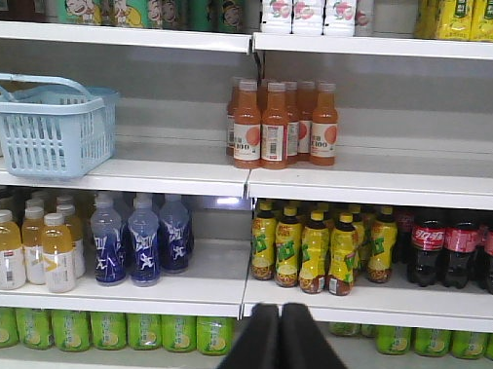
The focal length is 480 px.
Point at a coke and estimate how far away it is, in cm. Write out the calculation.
Position in the image: (430, 223)
Edges: (413, 245), (442, 249)
Apparent size = √((442 - 413)² + (249 - 245)²) = 29 px
Real size ≈ 6.2 cm
Distance = focal length · real size / apparent size = 480 · 6.2 / 29 = 102.6 cm
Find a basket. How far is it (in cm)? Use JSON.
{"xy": [55, 126], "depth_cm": 93.6}
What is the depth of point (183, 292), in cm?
117.9
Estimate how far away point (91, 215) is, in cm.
124.6
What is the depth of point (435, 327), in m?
0.99
